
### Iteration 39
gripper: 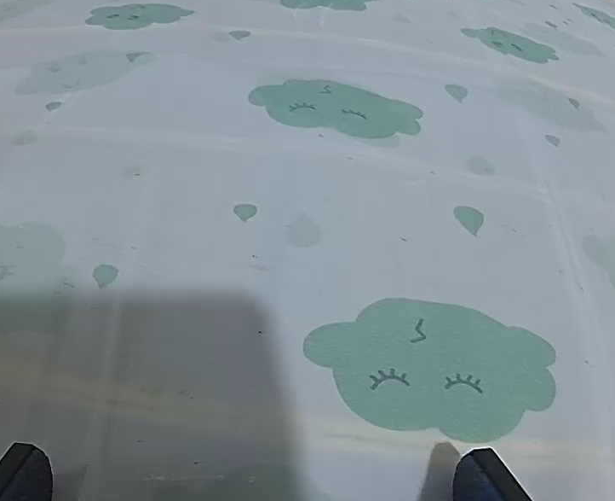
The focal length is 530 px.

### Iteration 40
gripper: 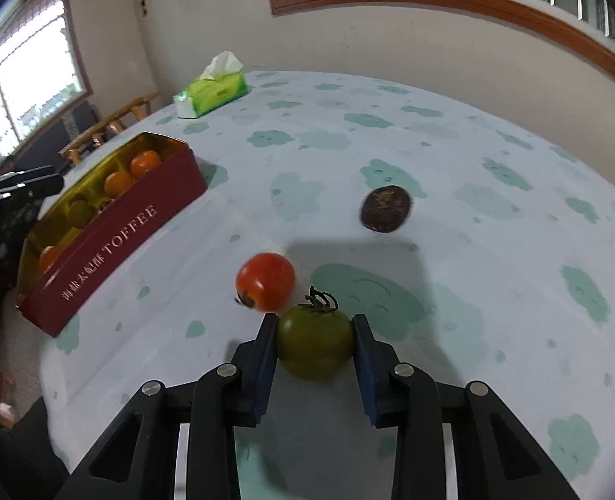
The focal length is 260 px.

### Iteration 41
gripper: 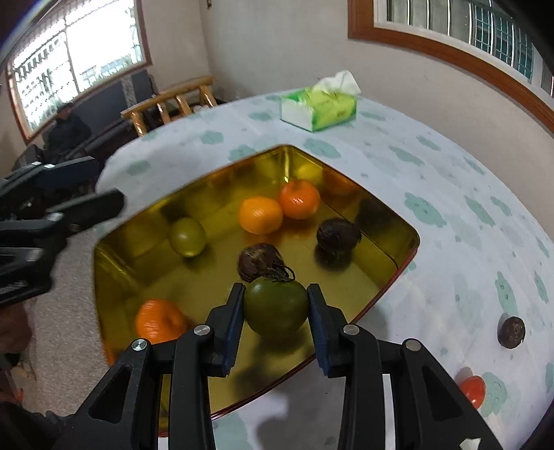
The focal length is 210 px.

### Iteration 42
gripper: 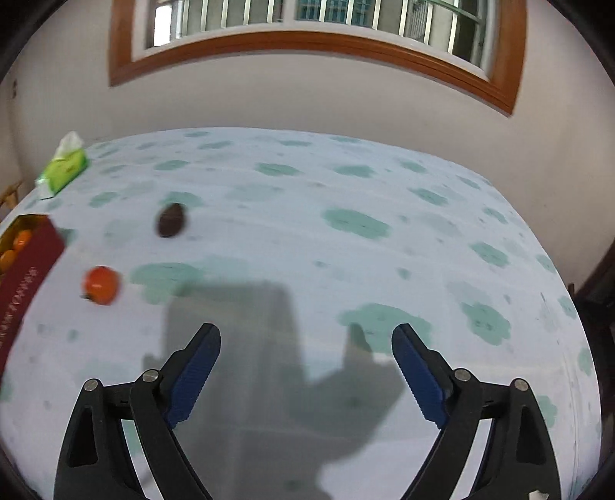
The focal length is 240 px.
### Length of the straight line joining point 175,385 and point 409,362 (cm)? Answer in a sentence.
Point 409,362 lies at a distance from point 175,385 of about 9.2 cm.

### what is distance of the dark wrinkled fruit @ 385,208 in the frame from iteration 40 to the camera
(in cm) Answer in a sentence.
From where the picture was taken, the dark wrinkled fruit @ 385,208 in the frame from iteration 40 is about 16.2 cm away.

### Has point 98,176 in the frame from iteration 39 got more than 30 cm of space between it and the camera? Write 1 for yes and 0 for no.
0

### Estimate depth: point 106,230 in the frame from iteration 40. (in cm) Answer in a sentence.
The camera is separated from point 106,230 in the frame from iteration 40 by 16.6 cm.

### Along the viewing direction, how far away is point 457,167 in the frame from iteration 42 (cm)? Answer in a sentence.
Measured from the camera, point 457,167 in the frame from iteration 42 is 47.0 cm away.

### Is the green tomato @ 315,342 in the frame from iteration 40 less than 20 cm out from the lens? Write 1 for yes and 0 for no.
1

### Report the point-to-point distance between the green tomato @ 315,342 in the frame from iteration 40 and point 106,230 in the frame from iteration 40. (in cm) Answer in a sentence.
The green tomato @ 315,342 in the frame from iteration 40 and point 106,230 in the frame from iteration 40 are 19.1 cm apart.

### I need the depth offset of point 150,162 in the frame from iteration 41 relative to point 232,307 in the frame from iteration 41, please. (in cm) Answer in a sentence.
The camera's distance to point 150,162 in the frame from iteration 41 is greater than its distance to point 232,307 in the frame from iteration 41 by 23.1 cm.

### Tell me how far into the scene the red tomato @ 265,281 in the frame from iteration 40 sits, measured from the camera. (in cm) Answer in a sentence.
The red tomato @ 265,281 in the frame from iteration 40 lies at roughly 13.4 cm from the camera.

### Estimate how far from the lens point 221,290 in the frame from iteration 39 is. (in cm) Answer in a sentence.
Point 221,290 in the frame from iteration 39 is at a depth of 14.6 cm.

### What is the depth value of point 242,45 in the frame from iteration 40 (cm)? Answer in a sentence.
Point 242,45 in the frame from iteration 40 sits 91.6 cm from the camera.

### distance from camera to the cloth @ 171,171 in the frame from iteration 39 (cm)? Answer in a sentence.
As far as I can tell, the cloth @ 171,171 in the frame from iteration 39 is 18.1 cm from the camera.

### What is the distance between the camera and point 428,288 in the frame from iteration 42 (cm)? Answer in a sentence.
As far as I can tell, point 428,288 in the frame from iteration 42 is 19.1 cm from the camera.

